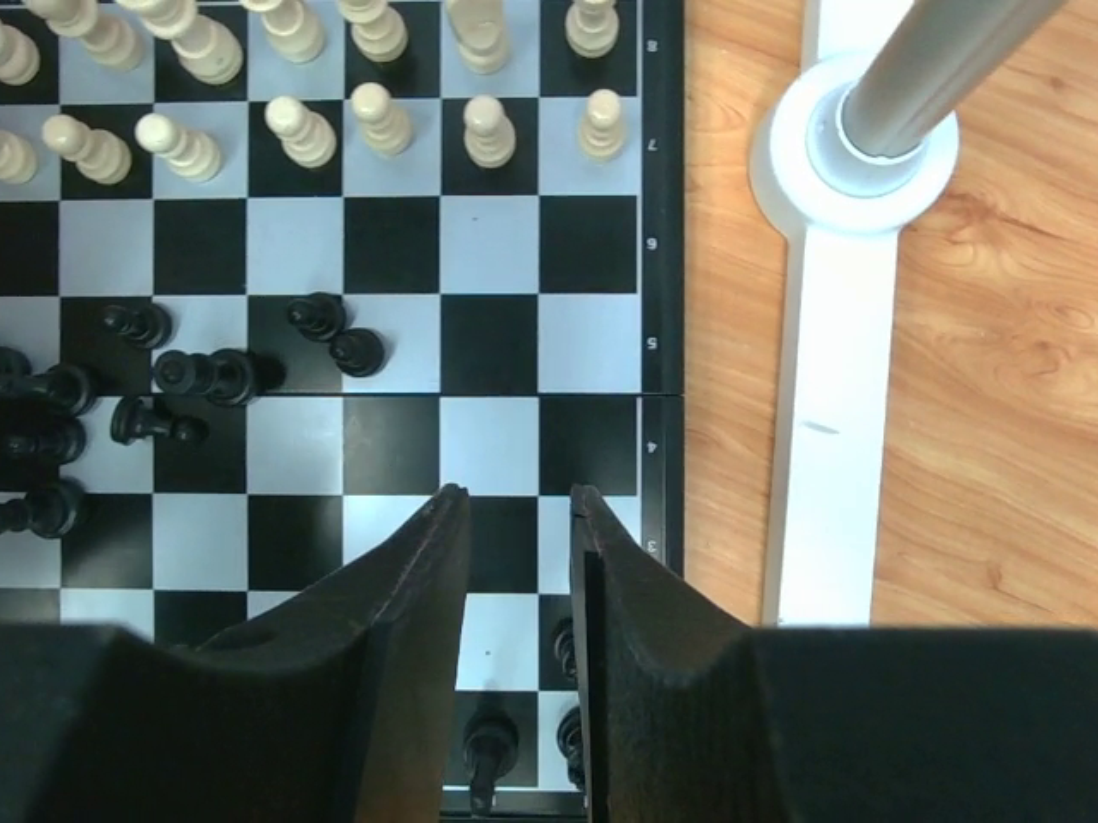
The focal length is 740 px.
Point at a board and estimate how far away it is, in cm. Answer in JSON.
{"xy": [506, 270], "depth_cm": 23.8}
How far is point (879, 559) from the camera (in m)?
0.251
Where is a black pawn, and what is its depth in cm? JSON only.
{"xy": [143, 324], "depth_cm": 23.0}
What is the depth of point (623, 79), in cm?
23.6
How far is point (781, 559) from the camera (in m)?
0.235
